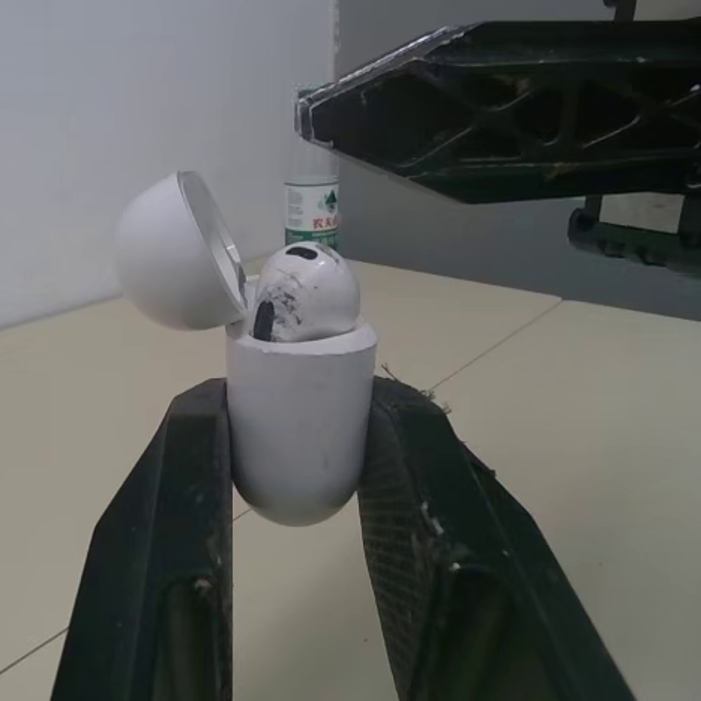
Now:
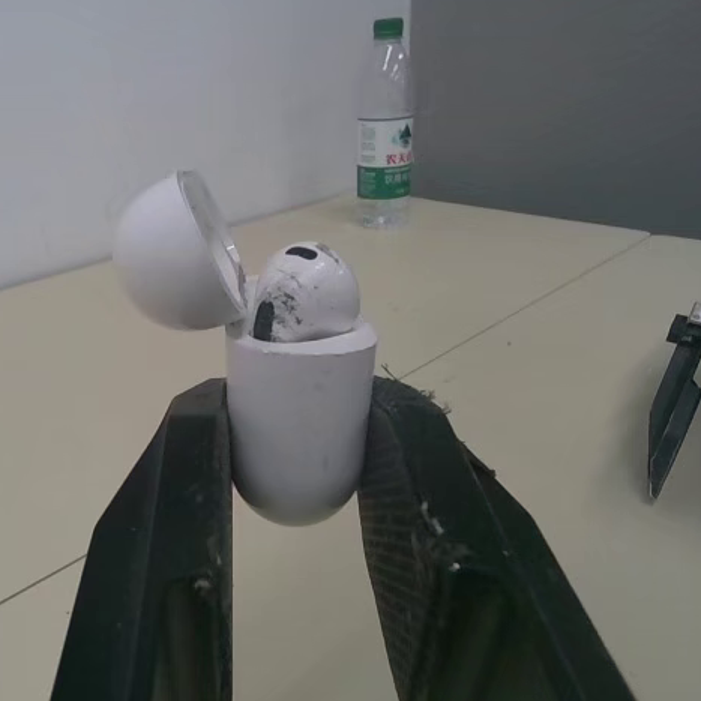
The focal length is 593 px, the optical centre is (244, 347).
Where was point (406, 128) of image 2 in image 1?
[331, 193]
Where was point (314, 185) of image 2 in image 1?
[245, 247]
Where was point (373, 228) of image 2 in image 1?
hidden
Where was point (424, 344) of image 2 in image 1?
hidden
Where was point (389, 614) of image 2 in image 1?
on the gripper
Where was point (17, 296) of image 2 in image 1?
out of view
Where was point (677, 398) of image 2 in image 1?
moved
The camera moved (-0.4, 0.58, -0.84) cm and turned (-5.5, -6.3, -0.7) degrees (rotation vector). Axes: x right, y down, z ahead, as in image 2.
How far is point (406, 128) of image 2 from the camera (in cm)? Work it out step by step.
In image 1: (331, 193)
Lens distortion: small
Corrected for the turn = (331, 193) rotated by (5.5, 6.3, 0.7) degrees = (405, 128)
Parallax in x = 405 - 406 = -1 px, too small to triangulate
Depth by eye ≈ 68.5 cm
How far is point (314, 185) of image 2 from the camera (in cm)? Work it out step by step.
In image 1: (245, 247)
Lens distortion: small
Corrected for the turn = (245, 247) rotated by (5.5, 6.3, 0.7) degrees = (313, 187)
Parallax in y = 187 - 185 = 2 px, too small to triangulate
Depth by eye ≈ 88.6 cm
